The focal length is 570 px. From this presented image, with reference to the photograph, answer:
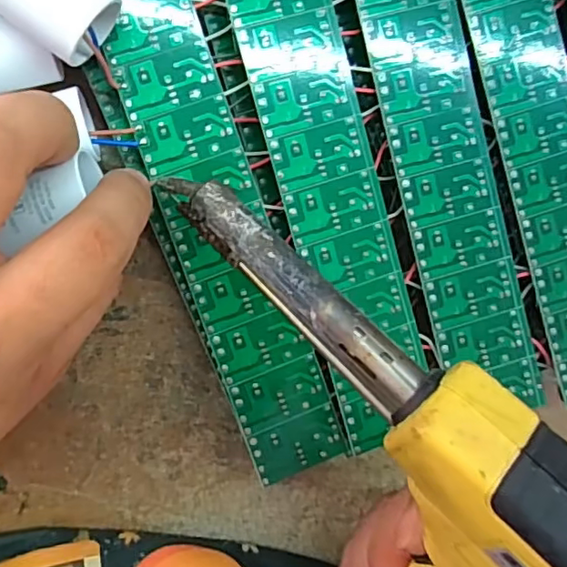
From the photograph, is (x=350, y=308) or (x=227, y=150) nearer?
(x=350, y=308)

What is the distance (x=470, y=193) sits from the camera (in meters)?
0.228

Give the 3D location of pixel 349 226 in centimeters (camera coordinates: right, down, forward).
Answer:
(2.4, -2.2, 21.5)

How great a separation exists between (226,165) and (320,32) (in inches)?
2.35

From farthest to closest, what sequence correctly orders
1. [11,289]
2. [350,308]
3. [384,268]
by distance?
[384,268]
[350,308]
[11,289]

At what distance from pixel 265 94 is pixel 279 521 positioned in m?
0.182

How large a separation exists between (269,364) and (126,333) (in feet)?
0.198

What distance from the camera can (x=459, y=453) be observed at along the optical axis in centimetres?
14.3

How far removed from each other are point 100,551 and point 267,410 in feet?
0.277

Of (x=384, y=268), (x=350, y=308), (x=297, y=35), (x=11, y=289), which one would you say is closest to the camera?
(x=11, y=289)

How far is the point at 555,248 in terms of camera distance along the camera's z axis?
0.792 ft

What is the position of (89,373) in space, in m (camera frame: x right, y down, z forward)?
(-0.079, 0.036, 0.228)

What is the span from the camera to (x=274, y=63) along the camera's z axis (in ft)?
0.647

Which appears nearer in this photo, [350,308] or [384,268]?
[350,308]

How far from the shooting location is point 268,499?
26.0cm

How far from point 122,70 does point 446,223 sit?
5.33 inches

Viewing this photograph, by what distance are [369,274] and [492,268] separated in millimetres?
51

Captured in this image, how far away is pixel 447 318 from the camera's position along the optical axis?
0.234 m

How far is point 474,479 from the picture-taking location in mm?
143

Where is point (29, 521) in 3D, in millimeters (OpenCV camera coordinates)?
(-103, 95, 231)

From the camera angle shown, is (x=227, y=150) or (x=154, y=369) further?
(x=154, y=369)

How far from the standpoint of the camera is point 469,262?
0.232 meters

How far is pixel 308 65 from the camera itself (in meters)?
0.201
